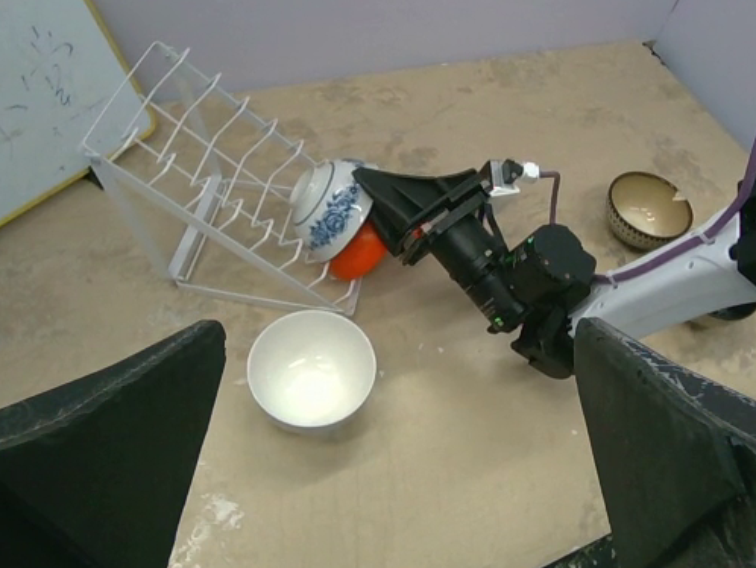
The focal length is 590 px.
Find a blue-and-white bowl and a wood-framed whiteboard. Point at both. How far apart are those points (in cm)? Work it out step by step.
Blue-and-white bowl: pixel (330, 204), depth ≈ 58.6 cm
Wood-framed whiteboard: pixel (31, 63), depth ≈ 63.6 cm
Gap across the image ≈ 37.1 cm
Depth gap = 63.6 − 58.6 = 5.0 cm
Total distance = √(gap across the image² + depth gap²) = √(37.1² + 5.0²) = 37.4 cm
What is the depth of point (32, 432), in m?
0.08
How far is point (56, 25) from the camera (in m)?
0.65
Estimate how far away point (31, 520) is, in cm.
7.8
